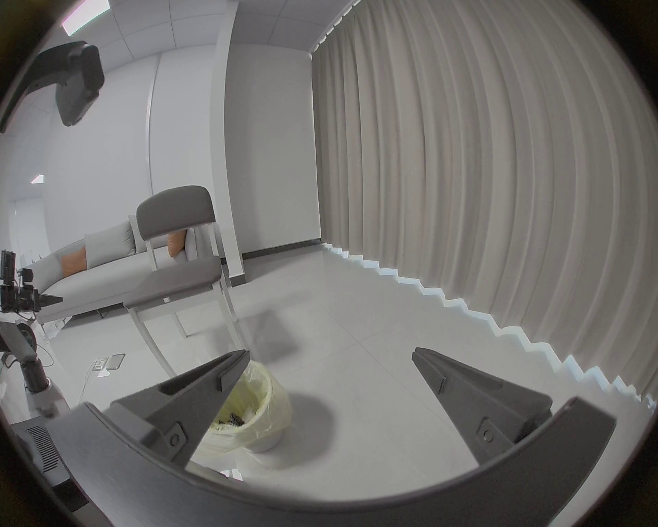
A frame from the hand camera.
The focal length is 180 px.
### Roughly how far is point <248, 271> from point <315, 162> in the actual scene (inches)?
The 3D distance between point <248, 271> and point <315, 162> comes to 64.4 in.

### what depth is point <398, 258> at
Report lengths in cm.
From the viewpoint of this photo, point <398, 258> is 138.9 cm away.

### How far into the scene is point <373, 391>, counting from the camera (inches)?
The estimated depth of point <373, 391> from the camera is 22.0 in.

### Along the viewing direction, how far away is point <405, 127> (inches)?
The z-distance from the camera to point <405, 127> is 38.1 in.

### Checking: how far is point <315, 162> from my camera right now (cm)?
The depth of point <315, 162> is 219.0 cm.

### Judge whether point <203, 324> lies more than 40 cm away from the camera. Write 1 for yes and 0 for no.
1

